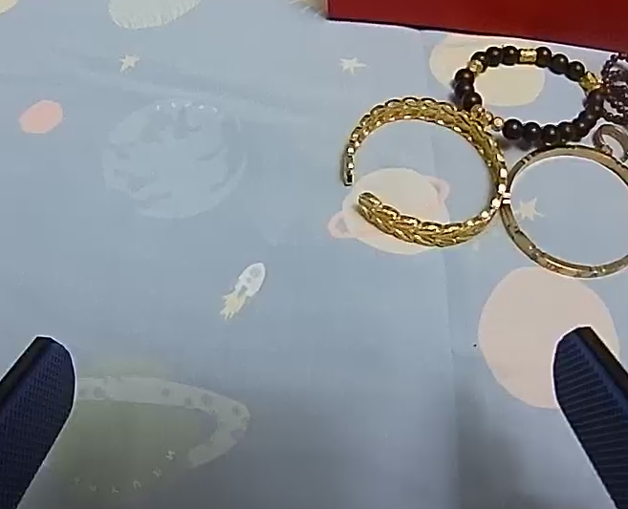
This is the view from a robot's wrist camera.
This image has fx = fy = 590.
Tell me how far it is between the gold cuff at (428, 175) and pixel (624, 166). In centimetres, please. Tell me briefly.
Roughly 7.9 centimetres in a straight line.
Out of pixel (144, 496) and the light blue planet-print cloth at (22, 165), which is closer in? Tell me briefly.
Pretty sure it's pixel (144, 496).
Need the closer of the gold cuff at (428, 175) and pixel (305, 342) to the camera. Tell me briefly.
Closer: pixel (305, 342)
